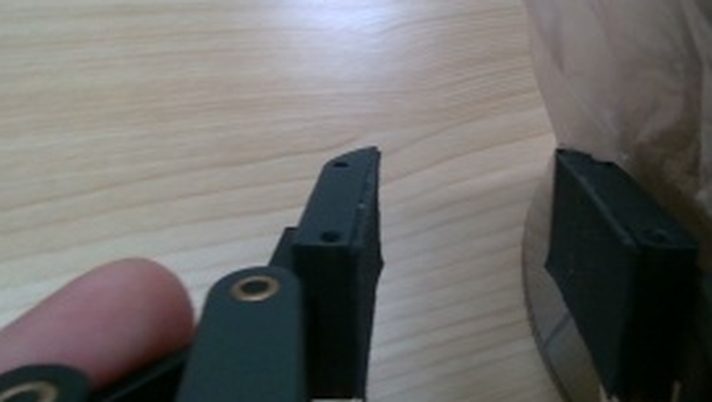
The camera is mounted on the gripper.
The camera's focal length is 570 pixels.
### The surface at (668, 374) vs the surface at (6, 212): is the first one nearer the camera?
Yes.

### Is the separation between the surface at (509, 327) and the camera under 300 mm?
Yes.

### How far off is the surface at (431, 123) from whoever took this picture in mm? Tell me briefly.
Close to 189 mm.

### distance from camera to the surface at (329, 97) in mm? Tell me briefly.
Approximately 193 mm.

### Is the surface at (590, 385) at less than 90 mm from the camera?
No.

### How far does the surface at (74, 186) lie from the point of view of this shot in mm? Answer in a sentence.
Its depth is about 170 mm.

